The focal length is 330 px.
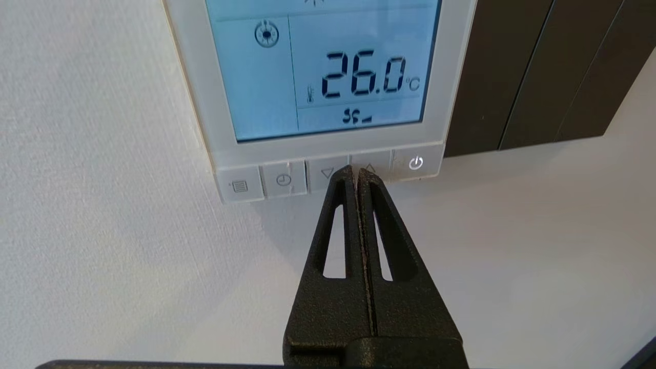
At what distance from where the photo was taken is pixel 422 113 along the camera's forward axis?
0.376ft

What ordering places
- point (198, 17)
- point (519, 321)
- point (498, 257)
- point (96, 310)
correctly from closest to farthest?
1. point (198, 17)
2. point (96, 310)
3. point (498, 257)
4. point (519, 321)

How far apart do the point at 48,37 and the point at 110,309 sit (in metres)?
0.130

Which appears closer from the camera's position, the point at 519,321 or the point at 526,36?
the point at 526,36

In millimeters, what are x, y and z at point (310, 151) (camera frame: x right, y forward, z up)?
(-6, 117, 13)

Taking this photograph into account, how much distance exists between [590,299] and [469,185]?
0.684 ft

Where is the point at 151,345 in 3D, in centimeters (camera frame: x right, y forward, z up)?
(-10.2, 19.3, -9.1)

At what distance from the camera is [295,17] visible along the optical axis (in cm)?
9.0

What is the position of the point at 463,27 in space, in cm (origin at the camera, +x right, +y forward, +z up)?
(4.0, 9.9, 4.8)

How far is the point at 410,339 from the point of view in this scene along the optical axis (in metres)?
0.067

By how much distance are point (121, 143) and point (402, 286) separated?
10.8cm

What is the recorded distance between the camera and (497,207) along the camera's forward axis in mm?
172

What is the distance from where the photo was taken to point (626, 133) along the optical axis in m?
0.161

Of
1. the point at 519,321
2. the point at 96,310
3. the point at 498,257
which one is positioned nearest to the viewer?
the point at 96,310

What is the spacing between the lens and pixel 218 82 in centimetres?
9.7

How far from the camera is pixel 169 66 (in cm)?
11.0

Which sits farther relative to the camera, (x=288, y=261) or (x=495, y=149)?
(x=288, y=261)

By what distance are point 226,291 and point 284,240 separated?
46 millimetres

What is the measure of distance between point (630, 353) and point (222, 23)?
1.759 feet

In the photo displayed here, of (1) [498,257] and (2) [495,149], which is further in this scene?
(1) [498,257]

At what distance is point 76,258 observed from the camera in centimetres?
14.6

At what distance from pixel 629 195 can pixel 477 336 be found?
0.145m

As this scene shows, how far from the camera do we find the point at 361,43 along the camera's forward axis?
0.097 m
